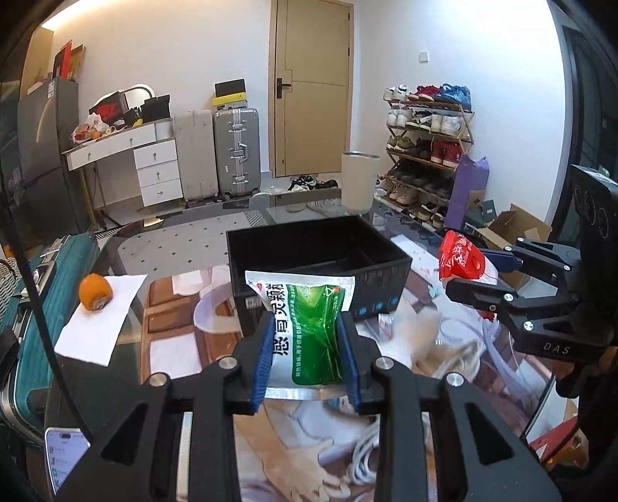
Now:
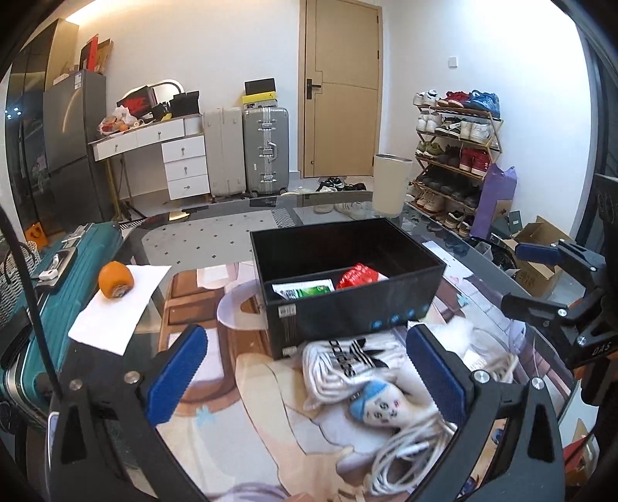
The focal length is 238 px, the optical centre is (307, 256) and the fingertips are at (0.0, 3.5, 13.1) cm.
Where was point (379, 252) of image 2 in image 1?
[351, 247]
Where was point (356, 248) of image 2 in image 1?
[327, 244]
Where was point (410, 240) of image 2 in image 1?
[378, 235]
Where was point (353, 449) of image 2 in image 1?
[332, 441]
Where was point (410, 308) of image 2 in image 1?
[378, 301]
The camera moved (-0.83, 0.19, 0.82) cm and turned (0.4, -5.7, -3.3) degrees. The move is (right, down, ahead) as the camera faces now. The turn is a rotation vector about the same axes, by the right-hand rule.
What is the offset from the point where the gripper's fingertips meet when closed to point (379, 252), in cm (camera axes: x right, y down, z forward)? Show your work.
In image 1: (351, 247)
Lens distortion: small
Without the rotation = (351, 247) rotated by (-0.4, 5.7, 3.3) degrees = (376, 252)
Shift in x = 376 − 379 = -3 px, too small to triangulate
Depth ≈ 30.9 cm
Right of the camera ≈ 9.7 cm
Down from the camera ≈ -0.6 cm
Offset = (right, down, depth) − fingertips = (9.7, -0.6, 30.9) − (0.0, 3.5, 13.1) = (9.7, -4.1, 17.8) cm
Between the fingers? no
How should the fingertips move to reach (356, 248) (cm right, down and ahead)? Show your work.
In image 1: (327, 244)
Lens distortion: small
Without the rotation = (327, 244) rotated by (-0.4, 5.7, 3.3) degrees = (352, 247)
Shift in x = 352 − 356 = -4 px, too small to triangulate
Depth ≈ 30.3 cm
Right of the camera = (x − centre x) × depth / focal length = (356 − 307) × 30.3 / 238 = 6.2 cm
Down from the camera = (y − centre y) × depth / focal length = (248 − 256) × 30.3 / 238 = -1.0 cm
Offset = (right, down, depth) − fingertips = (6.2, -1.0, 30.3) − (0.0, 3.5, 13.1) = (6.2, -4.5, 17.2) cm
Between the fingers? no
